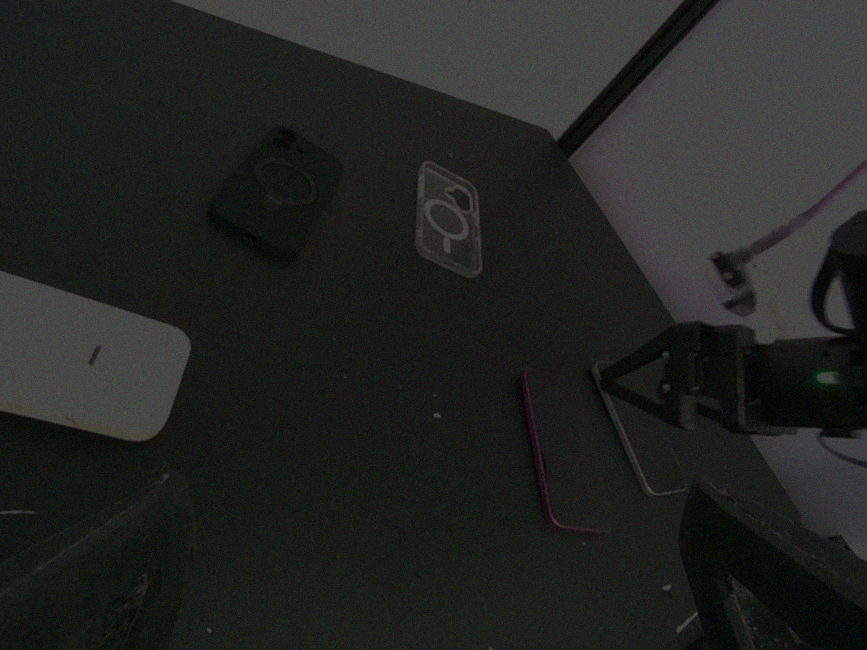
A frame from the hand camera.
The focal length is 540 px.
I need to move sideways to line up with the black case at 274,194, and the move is 0.135m left.
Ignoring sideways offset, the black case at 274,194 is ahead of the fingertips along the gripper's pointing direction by 0.360m.
